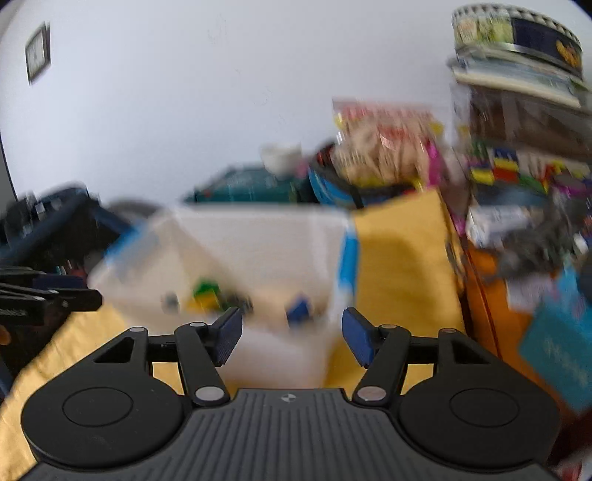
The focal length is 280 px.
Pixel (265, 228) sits 35.0 cm from the camera.
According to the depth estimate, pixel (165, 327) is 24.0 cm from the camera.
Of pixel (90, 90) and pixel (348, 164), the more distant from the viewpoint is pixel (90, 90).
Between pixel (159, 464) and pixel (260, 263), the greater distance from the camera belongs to pixel (260, 263).
